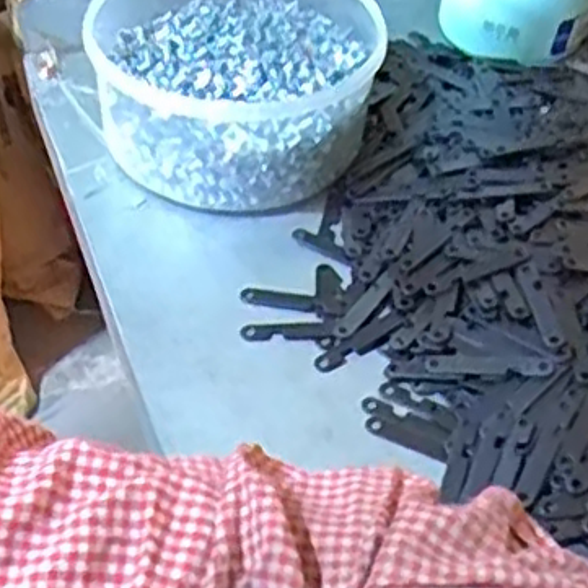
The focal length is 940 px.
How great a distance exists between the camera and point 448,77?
566mm

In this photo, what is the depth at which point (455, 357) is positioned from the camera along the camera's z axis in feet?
1.343

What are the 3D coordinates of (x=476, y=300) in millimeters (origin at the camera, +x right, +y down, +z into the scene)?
(82, 3, 428)

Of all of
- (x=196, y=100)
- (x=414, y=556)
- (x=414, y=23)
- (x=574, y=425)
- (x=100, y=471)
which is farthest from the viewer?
(x=414, y=23)

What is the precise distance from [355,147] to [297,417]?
0.589 ft

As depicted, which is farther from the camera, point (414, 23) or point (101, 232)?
point (414, 23)

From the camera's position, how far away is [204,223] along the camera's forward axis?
481 millimetres

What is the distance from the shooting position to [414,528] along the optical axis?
260mm

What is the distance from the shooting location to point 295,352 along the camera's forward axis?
420 mm

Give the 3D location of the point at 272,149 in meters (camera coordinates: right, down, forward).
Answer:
(-0.010, -0.070, 0.462)

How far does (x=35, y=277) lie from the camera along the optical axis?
1.537m

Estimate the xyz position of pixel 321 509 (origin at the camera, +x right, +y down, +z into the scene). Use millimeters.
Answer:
(9, 66, 286)

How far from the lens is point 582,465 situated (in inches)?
14.46

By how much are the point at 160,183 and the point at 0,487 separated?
24.7 cm

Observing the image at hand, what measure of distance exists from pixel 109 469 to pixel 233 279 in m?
0.181

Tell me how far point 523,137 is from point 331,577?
0.317 metres

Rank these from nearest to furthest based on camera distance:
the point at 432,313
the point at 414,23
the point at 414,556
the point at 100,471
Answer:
1. the point at 414,556
2. the point at 100,471
3. the point at 432,313
4. the point at 414,23

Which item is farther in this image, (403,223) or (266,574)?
(403,223)

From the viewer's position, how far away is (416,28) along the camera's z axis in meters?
0.627

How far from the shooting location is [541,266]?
0.437m

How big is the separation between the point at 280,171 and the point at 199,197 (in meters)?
0.044

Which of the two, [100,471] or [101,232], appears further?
[101,232]

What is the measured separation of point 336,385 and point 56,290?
1.218 meters
